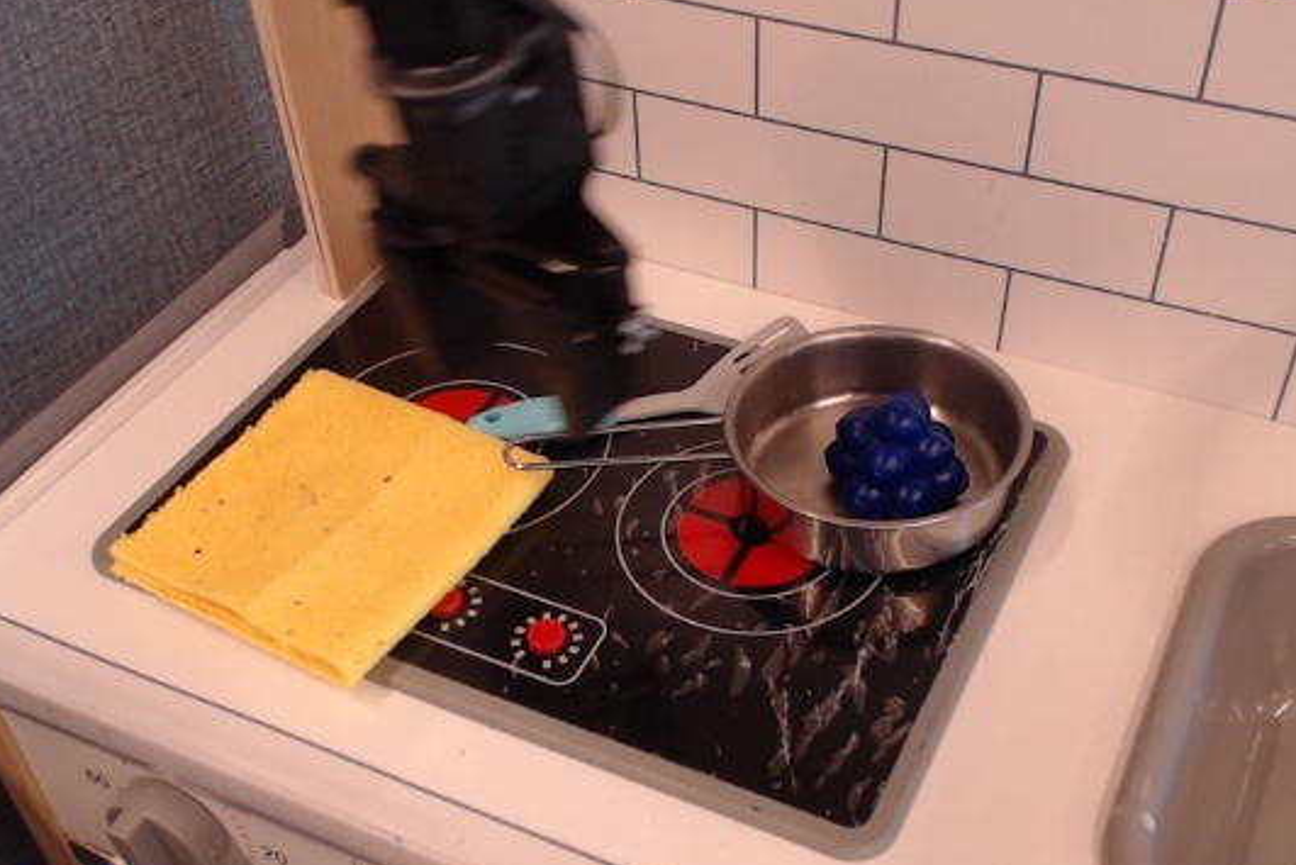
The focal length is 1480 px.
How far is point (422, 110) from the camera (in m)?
0.38
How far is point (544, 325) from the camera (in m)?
0.40
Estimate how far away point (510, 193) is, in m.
0.40
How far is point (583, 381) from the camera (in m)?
0.41
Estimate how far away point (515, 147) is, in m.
0.39
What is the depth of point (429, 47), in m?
0.36
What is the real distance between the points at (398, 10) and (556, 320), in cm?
8.5
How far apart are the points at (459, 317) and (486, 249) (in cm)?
4.5
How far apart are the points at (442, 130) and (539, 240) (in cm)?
3.7
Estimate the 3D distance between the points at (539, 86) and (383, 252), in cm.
7.5
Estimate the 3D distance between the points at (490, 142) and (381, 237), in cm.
6.2
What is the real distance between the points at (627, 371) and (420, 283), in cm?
6.9
